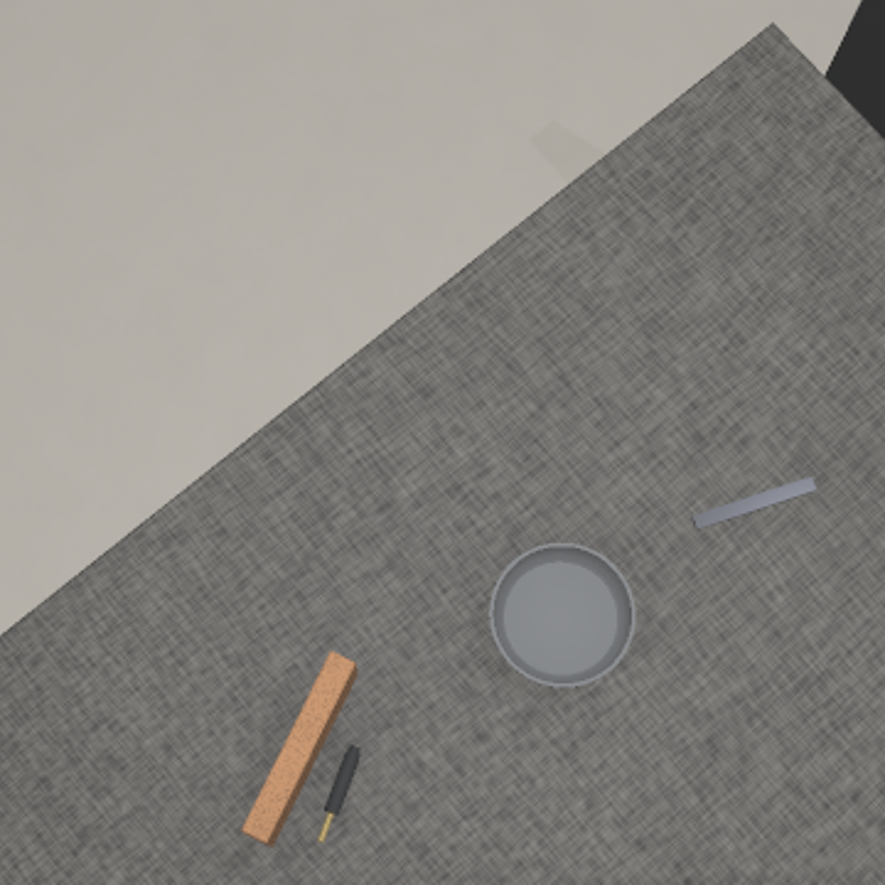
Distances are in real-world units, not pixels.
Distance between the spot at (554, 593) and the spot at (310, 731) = 18 cm
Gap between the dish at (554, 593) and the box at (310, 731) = 8 cm
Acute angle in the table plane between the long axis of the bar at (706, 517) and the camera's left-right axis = 19°
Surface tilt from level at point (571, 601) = 0°
